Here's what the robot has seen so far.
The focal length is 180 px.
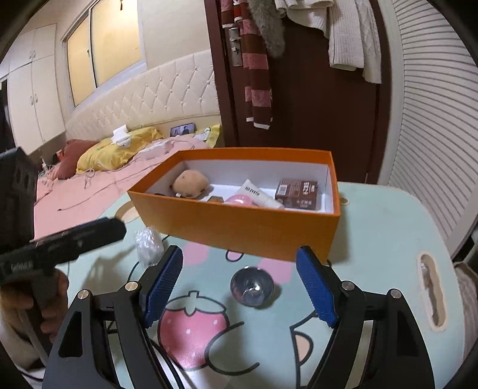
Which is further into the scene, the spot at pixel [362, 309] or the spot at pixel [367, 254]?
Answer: the spot at pixel [367, 254]
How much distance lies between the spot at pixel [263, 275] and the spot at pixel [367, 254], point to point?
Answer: 12.4 cm
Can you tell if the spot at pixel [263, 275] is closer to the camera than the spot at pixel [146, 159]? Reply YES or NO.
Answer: YES
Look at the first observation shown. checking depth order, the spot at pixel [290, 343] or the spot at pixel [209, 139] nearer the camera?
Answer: the spot at pixel [290, 343]
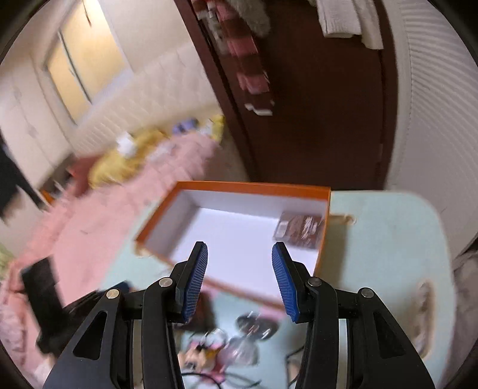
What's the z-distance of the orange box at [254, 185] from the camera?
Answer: 23.1 cm
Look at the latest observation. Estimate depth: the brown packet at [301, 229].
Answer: 21.0 cm
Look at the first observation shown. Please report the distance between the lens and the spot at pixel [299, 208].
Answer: 21.9 cm
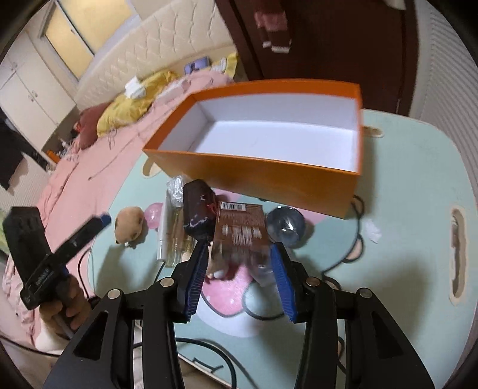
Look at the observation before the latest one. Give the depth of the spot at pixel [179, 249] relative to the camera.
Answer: 28.4 cm
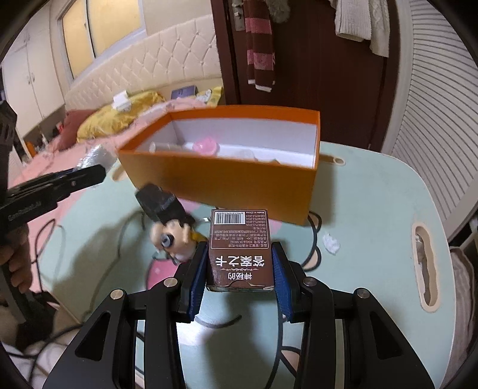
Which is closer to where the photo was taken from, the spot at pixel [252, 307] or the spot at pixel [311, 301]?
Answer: the spot at pixel [311, 301]
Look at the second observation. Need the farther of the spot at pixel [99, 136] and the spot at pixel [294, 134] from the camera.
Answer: the spot at pixel [99, 136]
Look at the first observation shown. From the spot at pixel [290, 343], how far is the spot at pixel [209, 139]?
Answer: 83.1 cm
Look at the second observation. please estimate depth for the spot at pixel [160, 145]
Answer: 88.4 cm
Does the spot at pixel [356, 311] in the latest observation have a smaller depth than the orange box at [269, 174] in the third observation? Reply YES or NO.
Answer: YES
